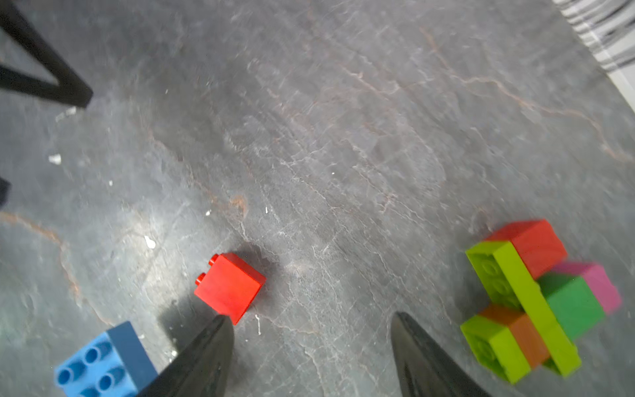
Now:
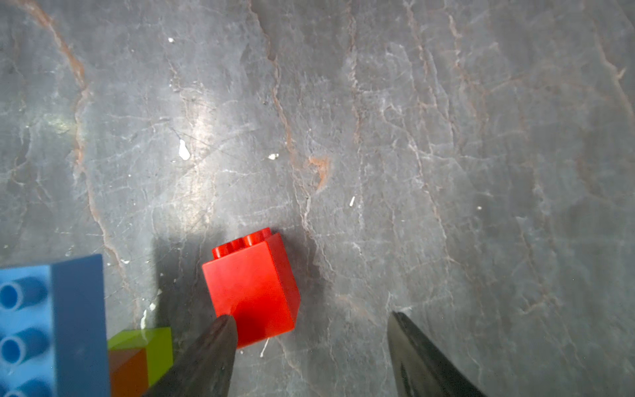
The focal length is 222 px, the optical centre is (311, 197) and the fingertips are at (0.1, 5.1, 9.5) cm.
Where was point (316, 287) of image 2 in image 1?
[271, 270]
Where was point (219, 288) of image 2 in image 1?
[211, 297]
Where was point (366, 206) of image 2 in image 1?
[275, 207]
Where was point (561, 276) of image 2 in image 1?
[389, 182]
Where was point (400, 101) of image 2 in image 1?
[264, 143]
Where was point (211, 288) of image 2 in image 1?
[206, 301]
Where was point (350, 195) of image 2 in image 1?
[263, 207]
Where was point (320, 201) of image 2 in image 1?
[248, 221]
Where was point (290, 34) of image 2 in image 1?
[185, 141]
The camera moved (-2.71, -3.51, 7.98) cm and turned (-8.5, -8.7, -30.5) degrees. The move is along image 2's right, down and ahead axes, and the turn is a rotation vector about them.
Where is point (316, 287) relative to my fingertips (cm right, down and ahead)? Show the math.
Same point in image 1: (271, 270)
Lens distortion: small
With the camera's turn undone = (271, 270) rotated by (8.5, 8.7, 30.5) degrees = (283, 215)
Shift in y = 215 - 287 = -72 px
Pixels from centre = 215 - 197 = 18 px
Depth = (focal length * move down - pixels from centre * move ahead) / shift = (222 * (-3.51) - 18 * 7.98) / (-72) = (-779.22 - 143.64) / (-72) = -922.86 / (-72) = 12.8 cm
Right of the camera: about 0.3 cm
Down from the camera: about 4.8 cm
Offset = (right, down, depth) - fingertips = (0.3, 4.8, 12.8) - (0.1, 5.1, 9.5) = (0.2, -0.3, 3.3) cm
Between the fingers? no
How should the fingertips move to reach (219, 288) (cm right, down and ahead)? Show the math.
Same point in image 1: (211, 297)
Lens distortion: small
With the camera's turn undone = (211, 297) rotated by (8.5, 8.7, 30.5) degrees = (226, 207)
Shift in y = 207 - 288 = -81 px
Pixels from centre = 207 - 197 = 10 px
Depth = (focal length * move down - pixels from centre * move ahead) / shift = (222 * (-3.51) - 10 * 7.98) / (-81) = (-779.22 - 79.8) / (-81) = -859.02 / (-81) = 10.6 cm
Right of the camera: about -4.4 cm
Down from the camera: about 4.0 cm
Offset = (right, down, depth) - fingertips = (-4.4, 4.0, 10.6) - (0.1, 5.1, 9.5) = (-4.5, -1.1, 1.1) cm
Between the fingers? maybe
